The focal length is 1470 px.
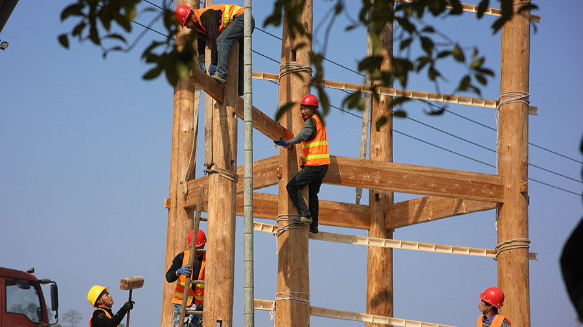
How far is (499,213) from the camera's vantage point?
2120 cm

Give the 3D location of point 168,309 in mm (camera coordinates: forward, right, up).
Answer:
(21906, -1839, -2168)

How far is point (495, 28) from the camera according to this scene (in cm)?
751

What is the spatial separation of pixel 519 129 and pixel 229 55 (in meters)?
5.93

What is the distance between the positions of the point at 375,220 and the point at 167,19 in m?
18.1

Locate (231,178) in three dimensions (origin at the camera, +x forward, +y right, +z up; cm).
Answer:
(1641, -67, -16)

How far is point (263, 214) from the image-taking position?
24.6 m

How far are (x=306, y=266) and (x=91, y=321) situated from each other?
9.59ft

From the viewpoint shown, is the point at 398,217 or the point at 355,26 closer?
the point at 355,26

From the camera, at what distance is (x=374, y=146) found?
25.7 m

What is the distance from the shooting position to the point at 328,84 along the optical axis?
71.9ft

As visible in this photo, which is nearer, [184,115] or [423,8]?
[423,8]

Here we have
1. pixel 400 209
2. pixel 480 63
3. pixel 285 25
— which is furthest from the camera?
pixel 400 209

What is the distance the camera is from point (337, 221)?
25.6m

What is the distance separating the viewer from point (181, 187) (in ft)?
73.6

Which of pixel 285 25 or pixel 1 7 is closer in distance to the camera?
pixel 1 7

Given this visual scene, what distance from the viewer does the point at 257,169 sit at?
20531mm

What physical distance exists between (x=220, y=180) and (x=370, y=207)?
959 centimetres

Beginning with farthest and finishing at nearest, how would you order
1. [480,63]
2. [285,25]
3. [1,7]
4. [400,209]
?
[400,209] > [285,25] > [1,7] > [480,63]

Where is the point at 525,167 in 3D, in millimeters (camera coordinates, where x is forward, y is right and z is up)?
(21297, 3393, -61)

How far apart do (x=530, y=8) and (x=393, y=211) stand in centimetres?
1750

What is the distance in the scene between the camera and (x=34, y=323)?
63.1ft

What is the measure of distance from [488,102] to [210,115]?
6.27 metres
